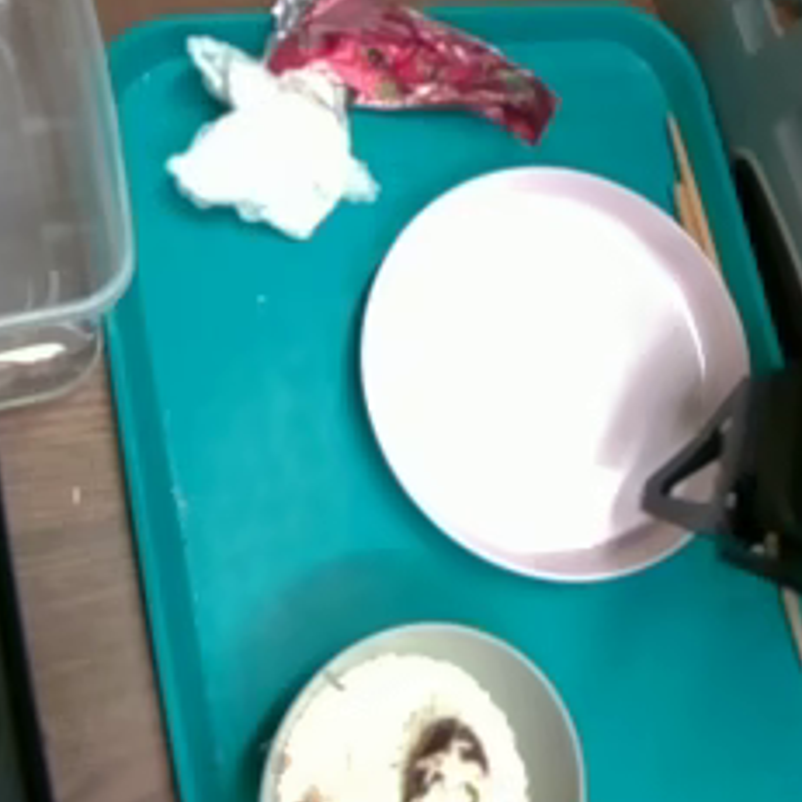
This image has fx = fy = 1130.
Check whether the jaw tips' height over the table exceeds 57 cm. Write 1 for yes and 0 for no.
0.
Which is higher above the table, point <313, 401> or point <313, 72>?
point <313, 72>
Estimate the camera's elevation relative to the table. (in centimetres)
47.2
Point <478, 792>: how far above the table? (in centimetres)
2.4
